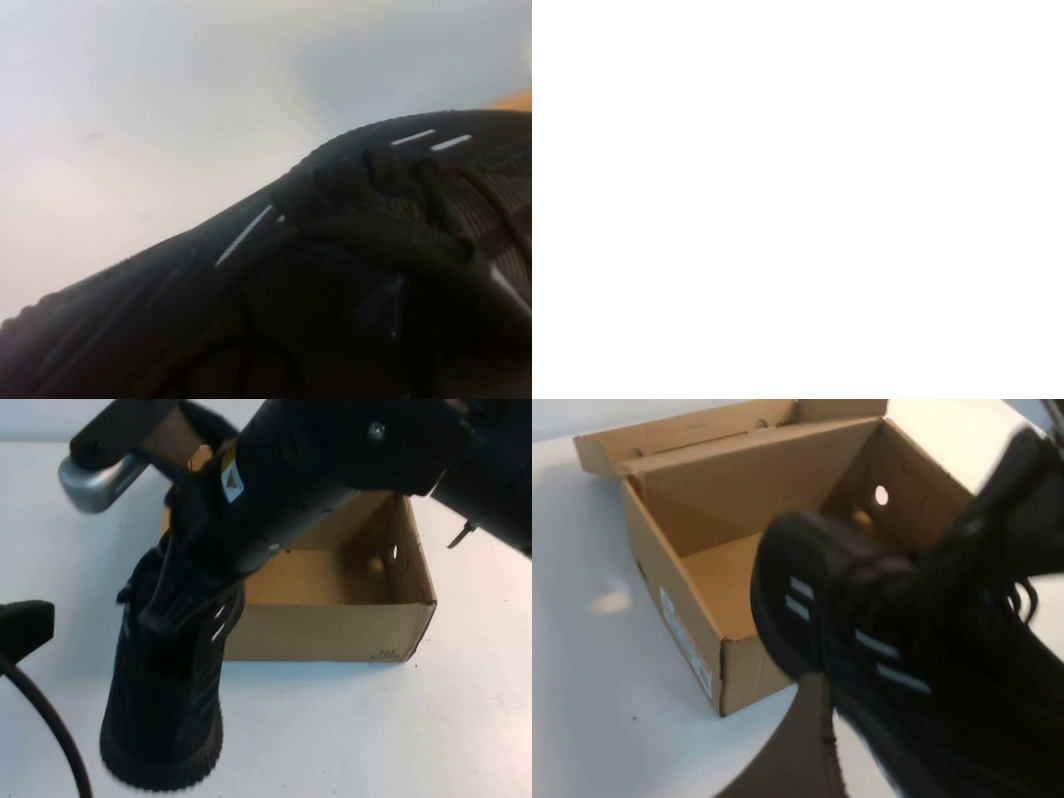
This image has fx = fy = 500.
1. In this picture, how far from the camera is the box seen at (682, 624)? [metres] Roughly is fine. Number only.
0.46
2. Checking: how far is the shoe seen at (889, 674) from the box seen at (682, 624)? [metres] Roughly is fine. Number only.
0.27
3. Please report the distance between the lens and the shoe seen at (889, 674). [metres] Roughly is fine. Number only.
0.23
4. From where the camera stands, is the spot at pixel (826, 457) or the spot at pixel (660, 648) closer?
spot at pixel (660, 648)
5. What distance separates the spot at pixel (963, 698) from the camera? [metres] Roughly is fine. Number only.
0.22
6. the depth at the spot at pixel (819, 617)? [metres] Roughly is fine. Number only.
0.26
